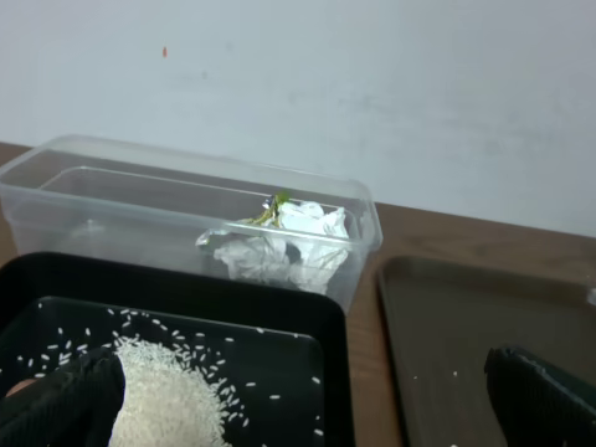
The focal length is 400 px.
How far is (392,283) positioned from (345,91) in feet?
0.89

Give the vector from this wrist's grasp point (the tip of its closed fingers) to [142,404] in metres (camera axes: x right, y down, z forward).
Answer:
(-0.106, 0.088, 0.177)

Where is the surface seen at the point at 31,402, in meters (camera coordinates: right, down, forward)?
(-0.046, 0.031, 0.069)

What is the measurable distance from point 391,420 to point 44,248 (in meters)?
0.31

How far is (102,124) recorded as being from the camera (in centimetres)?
58.2

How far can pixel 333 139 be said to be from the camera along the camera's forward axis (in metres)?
0.58

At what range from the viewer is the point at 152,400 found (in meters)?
0.28

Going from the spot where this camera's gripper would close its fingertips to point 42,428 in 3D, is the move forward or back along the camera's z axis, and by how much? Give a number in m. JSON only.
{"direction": "back", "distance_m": 0.023}

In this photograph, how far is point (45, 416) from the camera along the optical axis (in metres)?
0.07

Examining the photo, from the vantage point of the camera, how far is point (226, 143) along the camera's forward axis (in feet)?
1.93

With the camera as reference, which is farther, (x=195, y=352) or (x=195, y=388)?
(x=195, y=352)

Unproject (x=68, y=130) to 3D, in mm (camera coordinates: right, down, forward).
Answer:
(-334, -135, 589)

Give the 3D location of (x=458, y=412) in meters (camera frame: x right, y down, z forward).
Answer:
(0.125, 0.147, 0.310)

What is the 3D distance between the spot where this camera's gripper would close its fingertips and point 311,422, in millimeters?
216

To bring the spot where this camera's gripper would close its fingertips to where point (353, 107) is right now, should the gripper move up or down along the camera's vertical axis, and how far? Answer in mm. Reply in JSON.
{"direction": "up", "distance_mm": 195}

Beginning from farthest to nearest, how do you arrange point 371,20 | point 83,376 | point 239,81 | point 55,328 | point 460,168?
point 460,168, point 239,81, point 371,20, point 55,328, point 83,376

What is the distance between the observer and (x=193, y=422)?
26.7 cm

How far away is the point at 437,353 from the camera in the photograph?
36.3 cm

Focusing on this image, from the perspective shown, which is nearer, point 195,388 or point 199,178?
point 195,388

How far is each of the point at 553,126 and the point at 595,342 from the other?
309mm

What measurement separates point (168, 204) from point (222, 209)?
2.37 inches

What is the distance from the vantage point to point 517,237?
0.60 metres

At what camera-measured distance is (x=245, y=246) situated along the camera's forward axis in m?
0.32

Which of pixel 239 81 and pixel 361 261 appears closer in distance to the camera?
pixel 361 261

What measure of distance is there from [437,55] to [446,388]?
412mm

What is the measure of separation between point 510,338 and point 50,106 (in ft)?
2.15

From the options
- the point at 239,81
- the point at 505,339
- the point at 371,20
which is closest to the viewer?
the point at 505,339
